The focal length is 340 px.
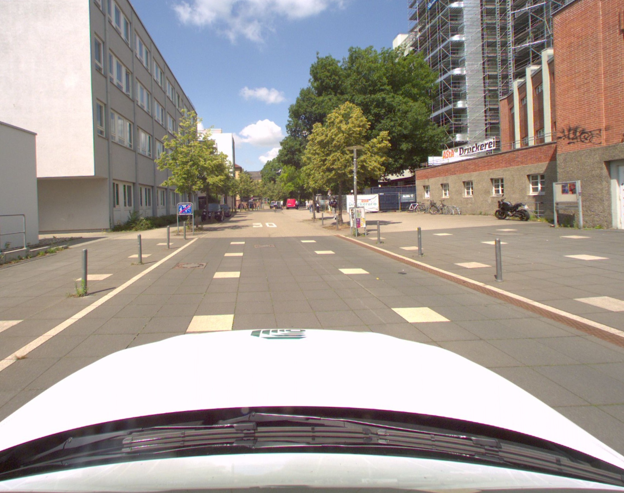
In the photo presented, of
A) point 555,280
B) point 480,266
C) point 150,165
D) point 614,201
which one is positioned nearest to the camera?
point 555,280

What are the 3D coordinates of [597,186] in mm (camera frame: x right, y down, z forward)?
(10645, -2337, 13892)

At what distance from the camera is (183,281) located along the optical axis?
6.58 meters

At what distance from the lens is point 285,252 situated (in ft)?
34.4

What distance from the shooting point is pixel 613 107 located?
1304 cm

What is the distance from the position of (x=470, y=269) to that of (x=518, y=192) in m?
16.7

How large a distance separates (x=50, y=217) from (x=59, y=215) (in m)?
0.48

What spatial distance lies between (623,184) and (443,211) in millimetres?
14775

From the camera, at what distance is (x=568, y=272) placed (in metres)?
7.26

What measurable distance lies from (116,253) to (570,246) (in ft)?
43.6

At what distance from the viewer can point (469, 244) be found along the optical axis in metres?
11.5

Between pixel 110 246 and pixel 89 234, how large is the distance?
7284 millimetres

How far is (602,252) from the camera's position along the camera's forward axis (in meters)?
9.33

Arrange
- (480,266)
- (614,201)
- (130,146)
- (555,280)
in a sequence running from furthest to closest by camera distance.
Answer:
1. (130,146)
2. (614,201)
3. (480,266)
4. (555,280)

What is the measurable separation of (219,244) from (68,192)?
39.3 feet

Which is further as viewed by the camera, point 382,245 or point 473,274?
point 382,245

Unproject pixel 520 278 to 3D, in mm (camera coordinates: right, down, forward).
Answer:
(3818, 544, 6923)

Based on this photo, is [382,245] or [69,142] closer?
[382,245]

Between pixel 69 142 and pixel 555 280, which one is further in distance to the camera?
pixel 69 142

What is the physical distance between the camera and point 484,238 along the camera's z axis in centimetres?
1279

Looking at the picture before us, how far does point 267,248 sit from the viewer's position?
37.3ft

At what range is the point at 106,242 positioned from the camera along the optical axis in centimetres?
1290

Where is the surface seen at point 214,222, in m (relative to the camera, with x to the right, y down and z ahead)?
(-7.93, -1.93, 25.96)
